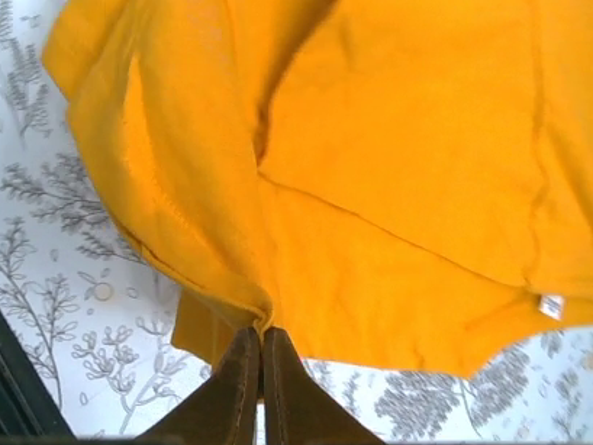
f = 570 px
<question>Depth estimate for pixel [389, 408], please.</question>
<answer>About 338mm</answer>
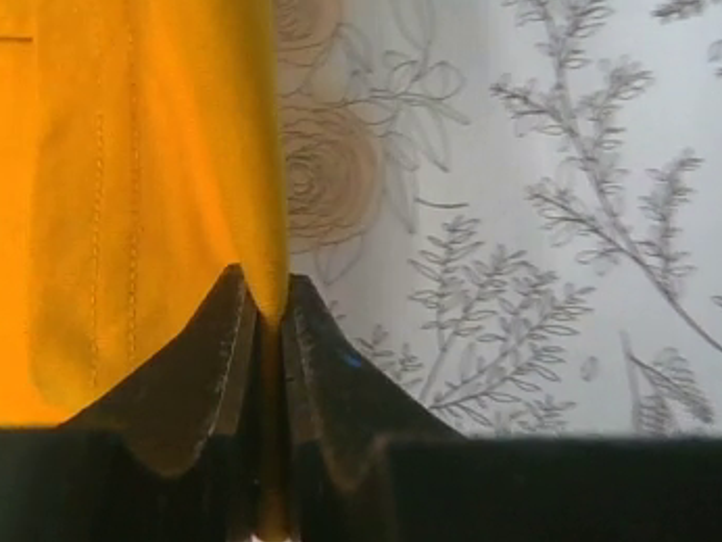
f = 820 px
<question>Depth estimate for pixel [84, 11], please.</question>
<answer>About 193mm</answer>
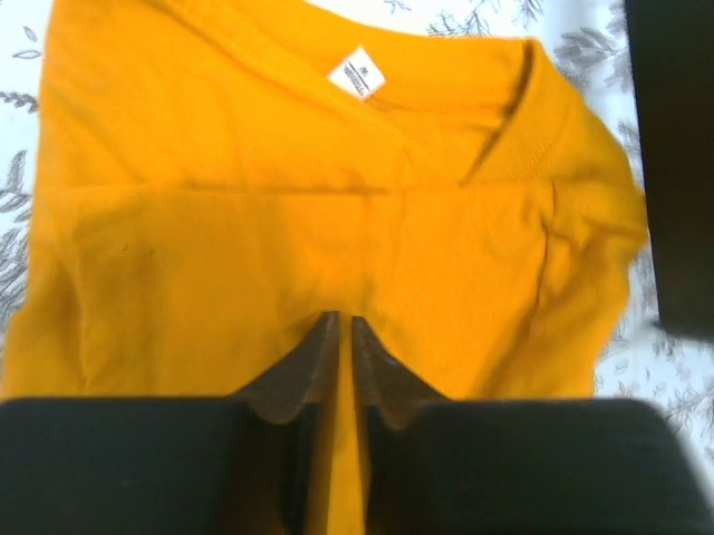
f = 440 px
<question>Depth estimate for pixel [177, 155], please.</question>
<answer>About 141mm</answer>
